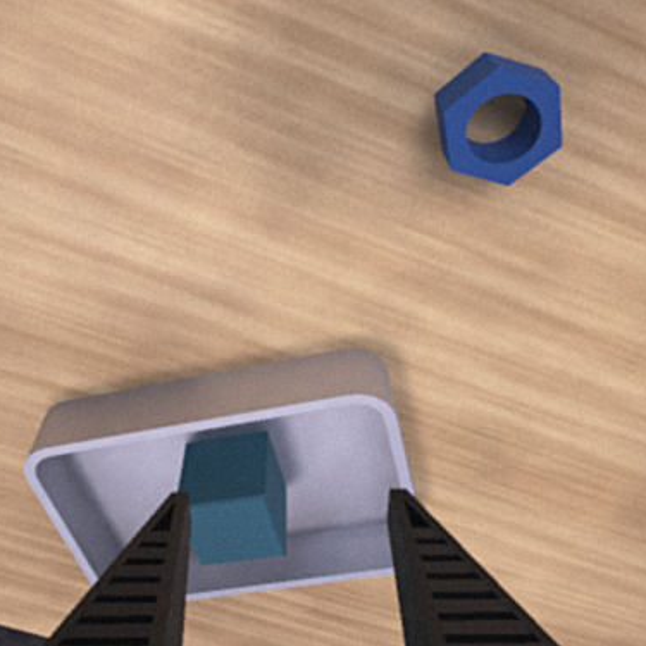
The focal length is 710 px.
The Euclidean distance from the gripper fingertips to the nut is 10.6 cm.
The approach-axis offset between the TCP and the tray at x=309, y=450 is 9.0 cm.
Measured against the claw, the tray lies right.
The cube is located 9.4 cm from the end effector's fingertips.
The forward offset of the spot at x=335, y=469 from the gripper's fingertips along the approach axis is 8.9 cm.
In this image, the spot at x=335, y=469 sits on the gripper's right.
